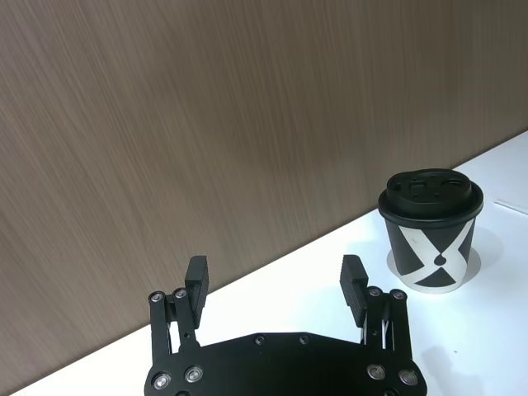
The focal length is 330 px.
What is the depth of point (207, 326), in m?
0.371
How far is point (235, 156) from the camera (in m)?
0.385
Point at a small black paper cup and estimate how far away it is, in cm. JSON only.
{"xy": [433, 232], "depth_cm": 28.1}
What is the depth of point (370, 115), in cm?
45.2
